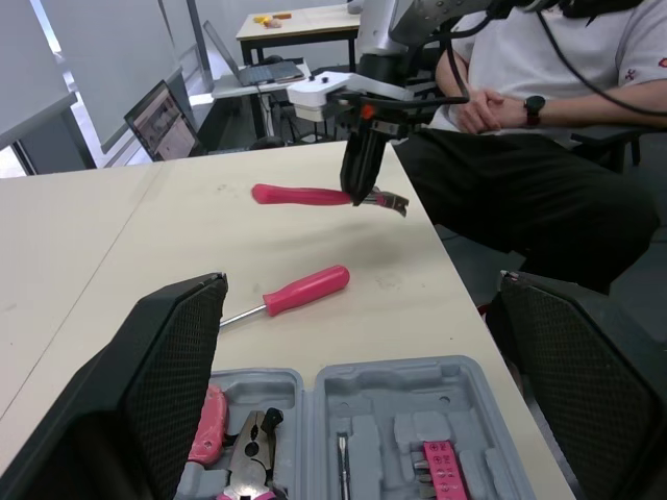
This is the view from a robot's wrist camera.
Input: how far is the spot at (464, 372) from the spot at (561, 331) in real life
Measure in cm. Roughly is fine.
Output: 24cm.
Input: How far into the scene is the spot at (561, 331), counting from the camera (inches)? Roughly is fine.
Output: 3in.
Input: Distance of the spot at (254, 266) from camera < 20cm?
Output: No.
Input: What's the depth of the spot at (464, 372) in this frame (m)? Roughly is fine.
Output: 0.30m.
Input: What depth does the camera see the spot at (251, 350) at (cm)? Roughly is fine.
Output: 35cm.
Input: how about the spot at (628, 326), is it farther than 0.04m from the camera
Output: Yes.
